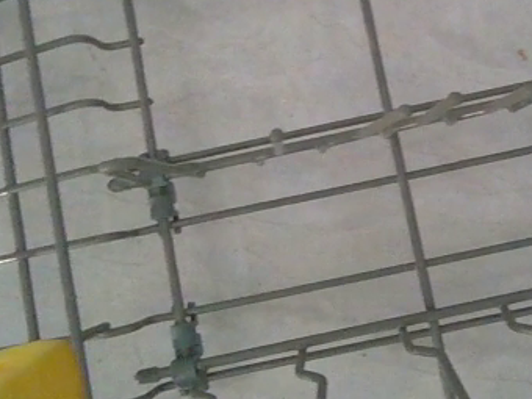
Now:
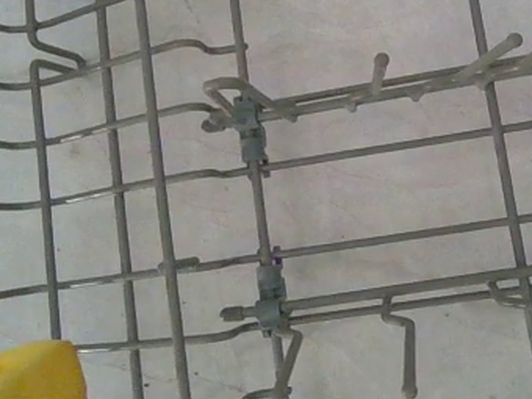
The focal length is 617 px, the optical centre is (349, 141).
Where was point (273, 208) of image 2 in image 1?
[187, 262]
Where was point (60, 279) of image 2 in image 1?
out of view
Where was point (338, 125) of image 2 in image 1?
[249, 175]
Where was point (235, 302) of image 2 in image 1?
[150, 364]
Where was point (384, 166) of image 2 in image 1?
[296, 214]
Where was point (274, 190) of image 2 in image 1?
[188, 241]
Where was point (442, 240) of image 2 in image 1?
[356, 284]
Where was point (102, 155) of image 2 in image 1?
[5, 218]
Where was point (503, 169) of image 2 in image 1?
[411, 212]
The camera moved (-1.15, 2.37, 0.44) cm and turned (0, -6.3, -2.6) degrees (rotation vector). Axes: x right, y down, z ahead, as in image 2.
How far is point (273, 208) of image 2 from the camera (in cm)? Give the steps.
In image 1: (187, 262)
Lens distortion: small
Corrected for the turn = (187, 262) rotated by (0, 6.3, 2.6) degrees = (253, 253)
Disparity in y = 253 − 208 = 45 px
Pixels from centre = 253 − 141 = 112 px
Depth = (focal length × move down − pixels from centre × move ahead) / disparity = (617 × 2.37 − 112 × 0.44) / 45 = (1462.29 − 49.28) / 45 = 1413.01 / 45 = 31.4 cm
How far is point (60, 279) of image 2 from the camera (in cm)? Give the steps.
In image 1: out of view, so can't triangulate
Estimated depth ≈ 31.9 cm
